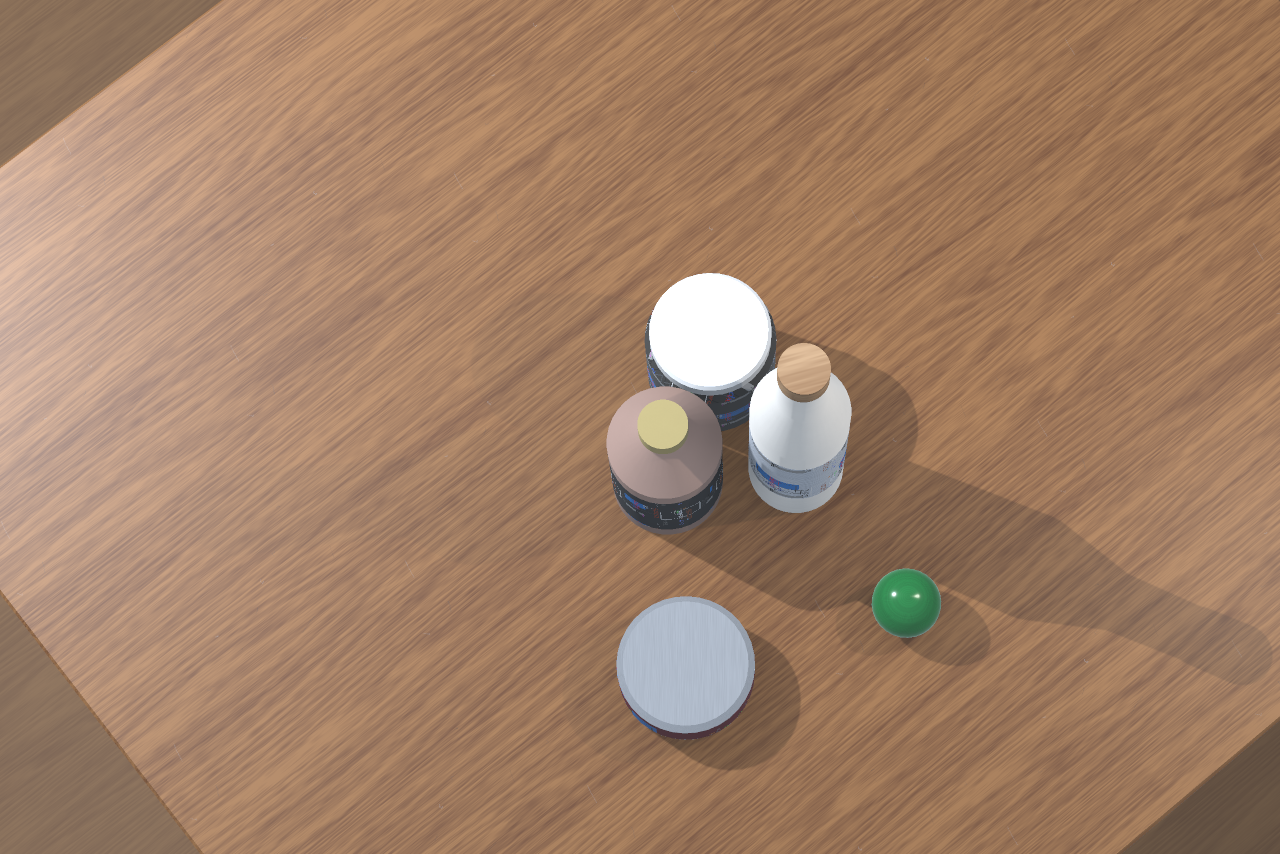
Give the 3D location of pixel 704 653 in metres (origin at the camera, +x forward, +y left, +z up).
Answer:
(1.824, -0.039, -0.139)

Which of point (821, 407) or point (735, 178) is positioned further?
point (735, 178)

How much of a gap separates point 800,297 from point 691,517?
0.560ft

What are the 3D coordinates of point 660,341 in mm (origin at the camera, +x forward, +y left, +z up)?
(1810, -12, 52)

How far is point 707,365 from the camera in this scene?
5.924 feet

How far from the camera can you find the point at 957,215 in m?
1.926

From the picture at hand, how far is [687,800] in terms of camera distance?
1836mm

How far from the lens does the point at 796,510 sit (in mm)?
1873

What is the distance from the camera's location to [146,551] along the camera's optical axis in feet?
6.188

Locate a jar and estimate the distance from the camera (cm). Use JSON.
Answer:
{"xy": [711, 343], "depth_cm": 180.9}

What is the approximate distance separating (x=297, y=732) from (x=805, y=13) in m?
0.574

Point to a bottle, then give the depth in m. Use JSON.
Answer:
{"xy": [666, 459], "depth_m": 1.764}

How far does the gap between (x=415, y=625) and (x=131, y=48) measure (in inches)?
37.83

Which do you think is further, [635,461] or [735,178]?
[735,178]

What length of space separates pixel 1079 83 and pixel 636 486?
422 mm

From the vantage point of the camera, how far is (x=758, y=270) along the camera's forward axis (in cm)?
192.0

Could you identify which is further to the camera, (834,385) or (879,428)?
(879,428)

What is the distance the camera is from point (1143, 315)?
6.251 ft

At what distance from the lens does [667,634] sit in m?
1.827
